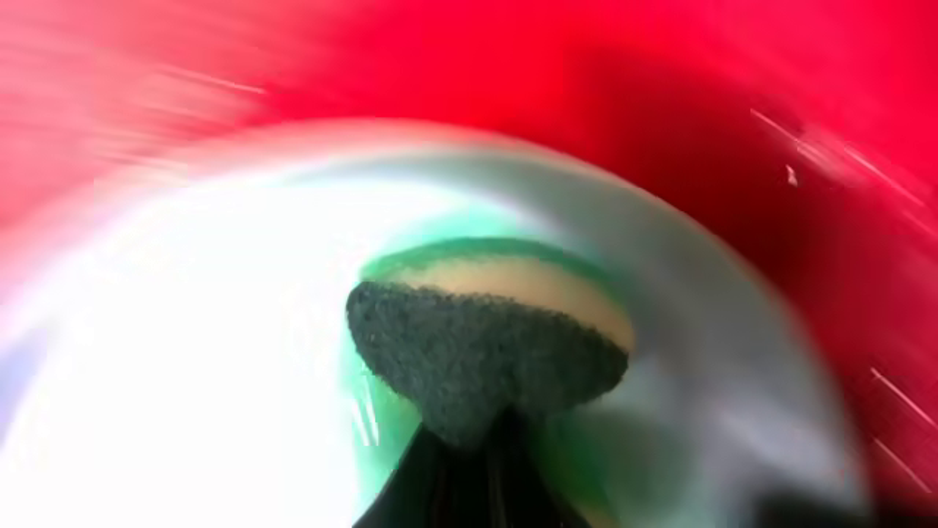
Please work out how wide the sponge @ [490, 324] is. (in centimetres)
Around 4.8 centimetres, I'd say.
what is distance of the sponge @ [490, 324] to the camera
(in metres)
Depth: 0.089 metres.
